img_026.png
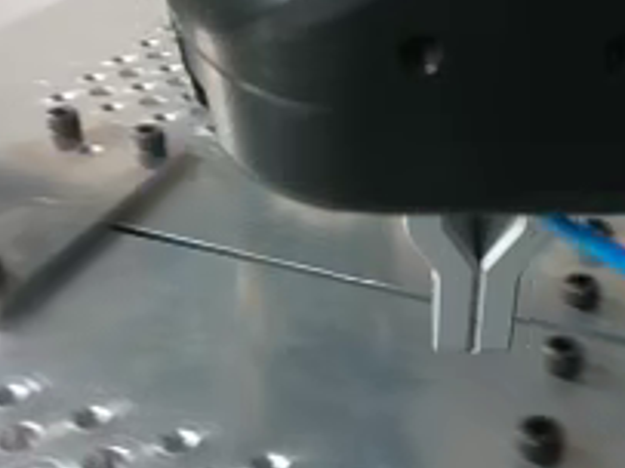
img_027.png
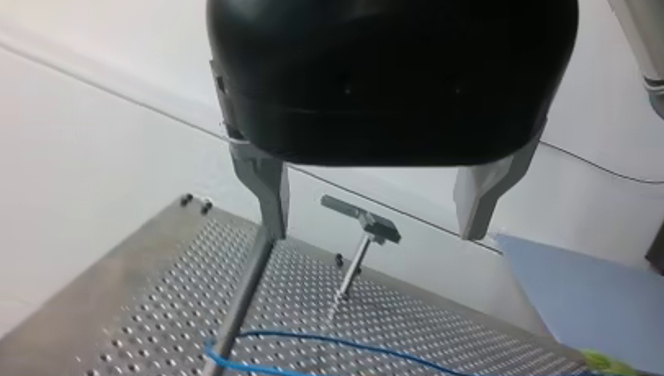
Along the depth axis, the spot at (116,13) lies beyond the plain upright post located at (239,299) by 107.7 centimetres.
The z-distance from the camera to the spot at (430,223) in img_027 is 123.8 centimetres.
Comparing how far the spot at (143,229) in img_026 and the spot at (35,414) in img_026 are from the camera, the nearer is the spot at (35,414) in img_026.
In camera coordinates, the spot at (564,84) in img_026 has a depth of 7.9 centimetres.
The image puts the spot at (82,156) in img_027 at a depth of 118.4 centimetres.
